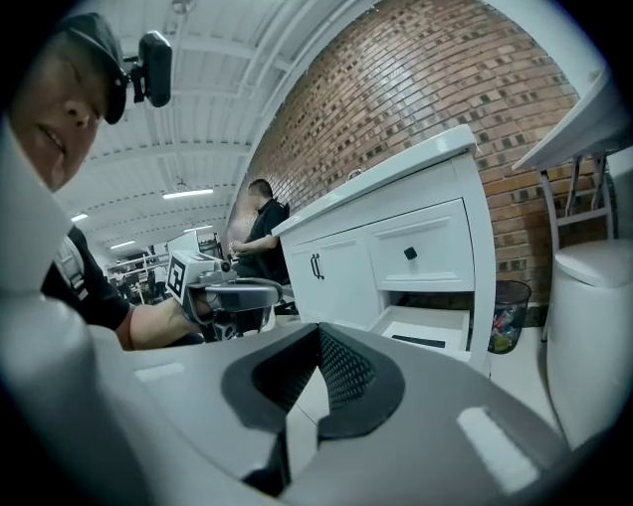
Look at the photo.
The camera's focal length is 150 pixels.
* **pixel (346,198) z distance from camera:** 46.4 cm
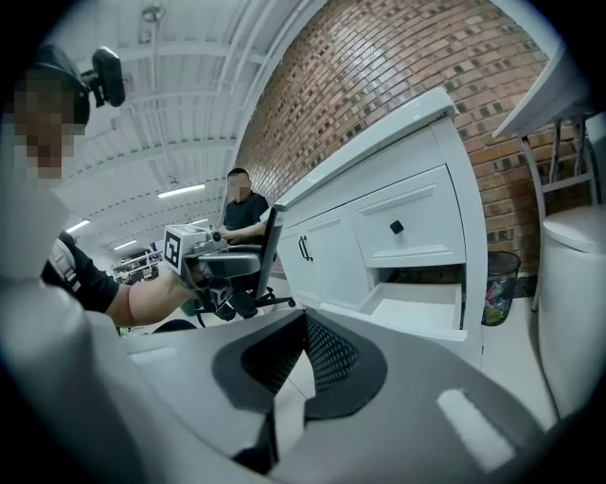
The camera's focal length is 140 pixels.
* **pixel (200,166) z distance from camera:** 280.5 cm
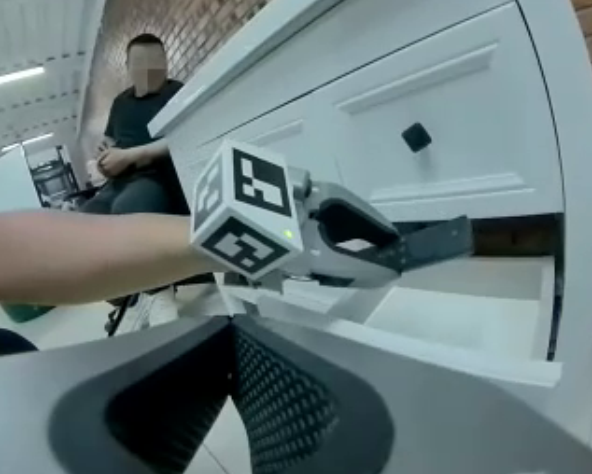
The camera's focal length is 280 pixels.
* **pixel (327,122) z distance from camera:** 41.2 cm
